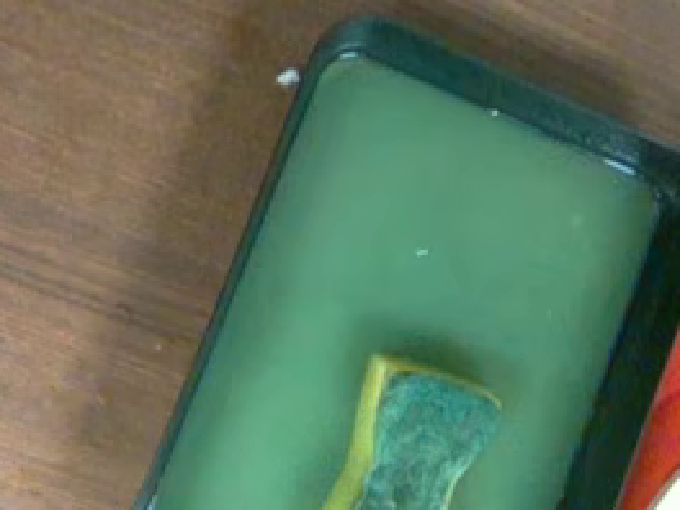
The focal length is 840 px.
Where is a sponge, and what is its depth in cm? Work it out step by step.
Pixel: (426, 418)
Opposite edges: (345, 461), (449, 499)
Size in pixels = sqrt((449 - 345)^2 + (499 - 461)^2) = 111 px
True size: about 4.6 cm
Depth = focal length * true size / size in pixels = 840 * 4.6 / 111 = 34.8 cm
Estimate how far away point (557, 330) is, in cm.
38.3
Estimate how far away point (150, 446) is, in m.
0.352
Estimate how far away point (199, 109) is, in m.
0.361
